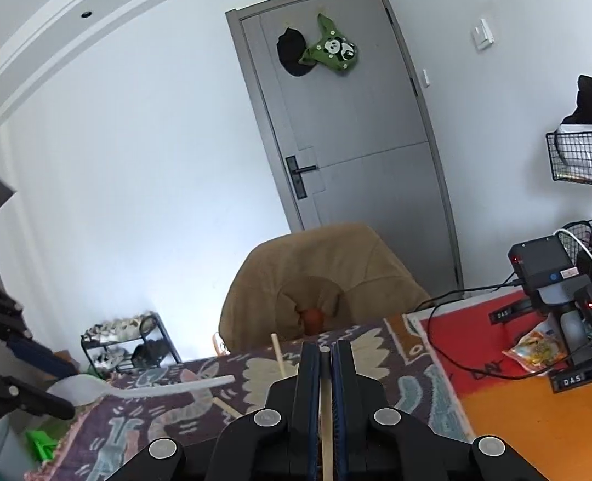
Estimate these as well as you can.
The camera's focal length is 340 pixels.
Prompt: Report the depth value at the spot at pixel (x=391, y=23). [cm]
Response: Around 149.0 cm.

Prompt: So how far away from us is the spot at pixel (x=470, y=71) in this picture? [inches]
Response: Around 37.7 in.

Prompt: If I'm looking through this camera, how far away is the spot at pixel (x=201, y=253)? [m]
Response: Around 1.899 m.

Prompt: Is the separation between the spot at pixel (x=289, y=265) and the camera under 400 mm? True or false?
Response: False.

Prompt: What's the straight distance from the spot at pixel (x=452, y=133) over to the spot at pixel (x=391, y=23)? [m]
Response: Around 0.732 m.

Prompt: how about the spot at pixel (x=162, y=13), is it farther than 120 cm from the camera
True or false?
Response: True.

